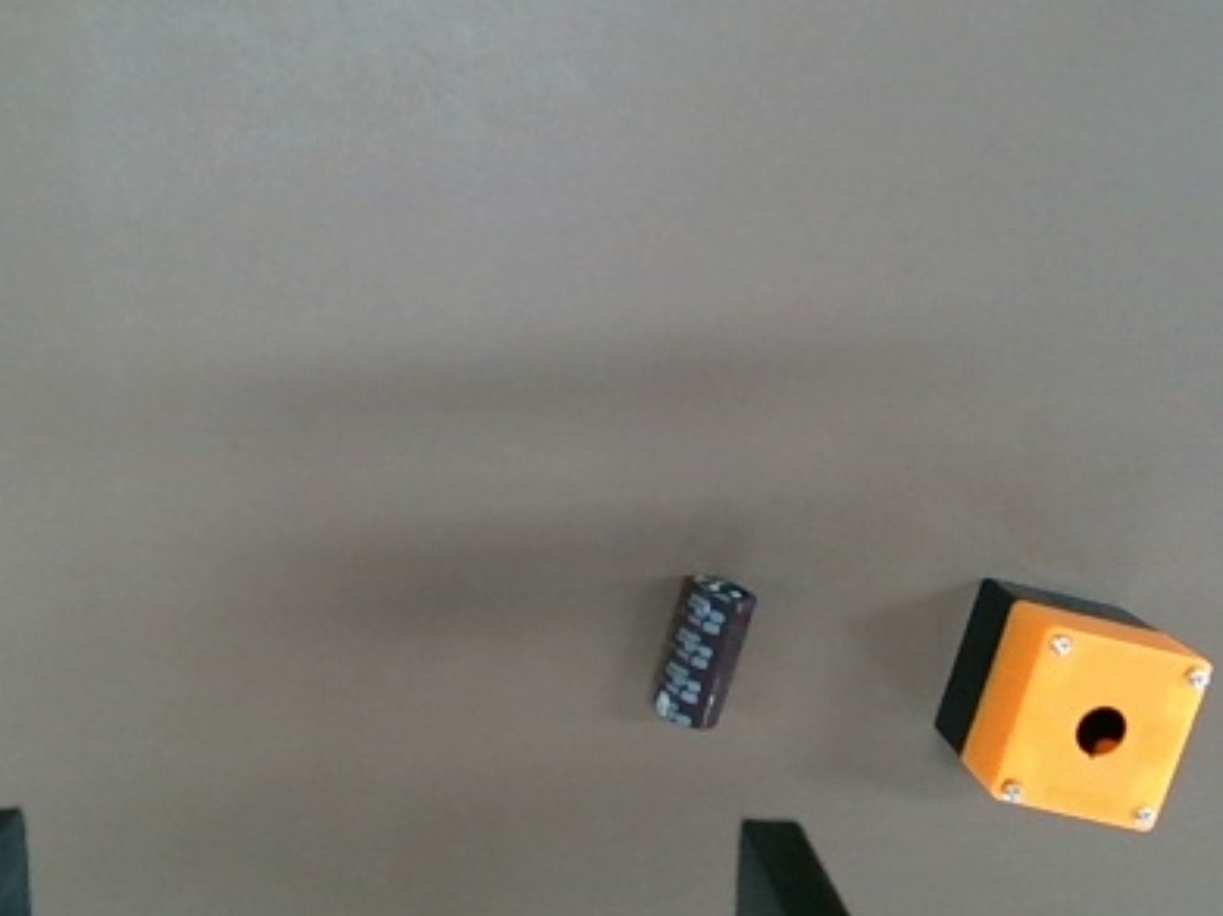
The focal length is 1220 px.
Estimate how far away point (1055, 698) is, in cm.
49.0
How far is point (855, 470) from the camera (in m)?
0.535
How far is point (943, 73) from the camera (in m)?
0.504
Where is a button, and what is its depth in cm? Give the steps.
Location: (708, 648)
Opposite edges: (678, 725), (723, 578)
Size in the image = sqrt((723 - 678)^2 + (725 - 578)^2) = 154 px
Actual size: about 6.8 cm
Depth = focal length * actual size / size in the image = 1220 * 6.8 / 154 = 53.9 cm
